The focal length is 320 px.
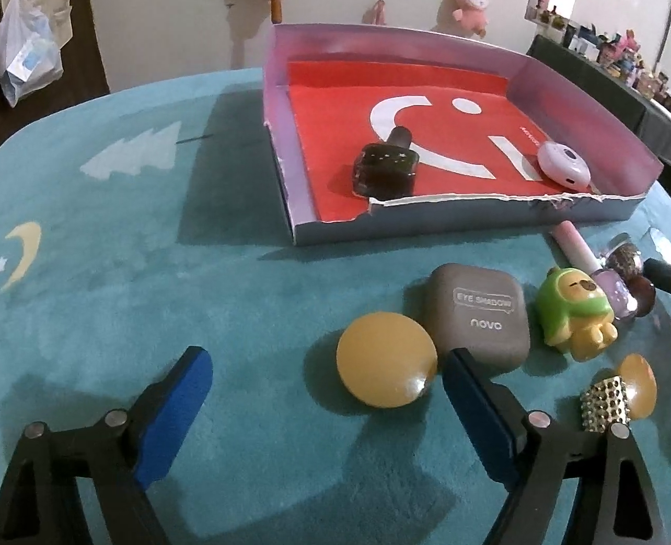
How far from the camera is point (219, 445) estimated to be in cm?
10.2

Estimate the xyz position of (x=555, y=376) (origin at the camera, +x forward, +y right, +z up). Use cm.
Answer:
(12.4, 10.7, -5.1)

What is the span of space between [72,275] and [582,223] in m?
0.345

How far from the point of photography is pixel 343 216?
0.169 metres

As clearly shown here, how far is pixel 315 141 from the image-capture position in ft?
0.709

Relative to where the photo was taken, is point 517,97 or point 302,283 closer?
point 302,283

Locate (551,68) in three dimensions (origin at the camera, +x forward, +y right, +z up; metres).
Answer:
(0.940, 0.941, 0.865)

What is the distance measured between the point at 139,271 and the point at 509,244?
0.207m

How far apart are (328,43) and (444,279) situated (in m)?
0.255

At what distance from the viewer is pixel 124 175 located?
19.0 centimetres

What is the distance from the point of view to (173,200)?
0.576 ft

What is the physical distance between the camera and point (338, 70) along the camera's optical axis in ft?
0.868

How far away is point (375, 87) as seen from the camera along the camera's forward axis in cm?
28.2

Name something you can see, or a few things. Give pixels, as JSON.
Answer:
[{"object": "box", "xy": [585, 103]}]

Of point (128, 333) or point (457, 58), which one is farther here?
point (457, 58)

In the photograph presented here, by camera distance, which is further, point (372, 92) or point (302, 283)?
point (372, 92)

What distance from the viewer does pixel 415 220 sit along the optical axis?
146 millimetres

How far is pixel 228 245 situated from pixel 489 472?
14.8cm
